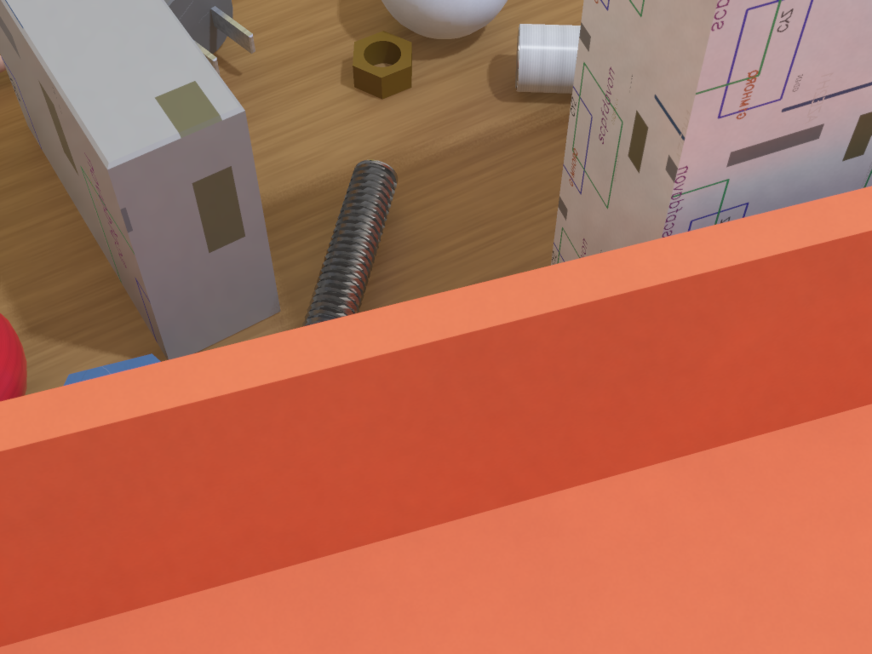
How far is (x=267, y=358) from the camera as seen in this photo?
21.1cm

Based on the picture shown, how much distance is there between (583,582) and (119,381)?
0.362 feet

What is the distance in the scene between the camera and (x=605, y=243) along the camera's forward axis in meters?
0.266

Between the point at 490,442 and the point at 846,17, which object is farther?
the point at 490,442

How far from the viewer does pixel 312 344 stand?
0.698 feet

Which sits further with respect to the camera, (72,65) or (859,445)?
(859,445)

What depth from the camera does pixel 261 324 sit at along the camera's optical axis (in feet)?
1.005

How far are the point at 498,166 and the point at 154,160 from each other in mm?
115

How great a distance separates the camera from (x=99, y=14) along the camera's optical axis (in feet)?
0.869

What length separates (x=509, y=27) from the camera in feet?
1.199

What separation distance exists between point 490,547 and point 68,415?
4.01 inches

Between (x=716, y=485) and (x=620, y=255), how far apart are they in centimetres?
7.8

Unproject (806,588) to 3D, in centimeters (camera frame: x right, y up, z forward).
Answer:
(7.8, -5.5, 26.5)

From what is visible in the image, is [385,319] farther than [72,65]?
No

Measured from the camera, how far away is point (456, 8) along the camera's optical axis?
0.338 metres

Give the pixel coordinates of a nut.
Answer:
[381, 54]

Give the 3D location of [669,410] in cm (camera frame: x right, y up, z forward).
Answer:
(4.9, -1.7, 26.1)

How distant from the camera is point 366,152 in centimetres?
33.8
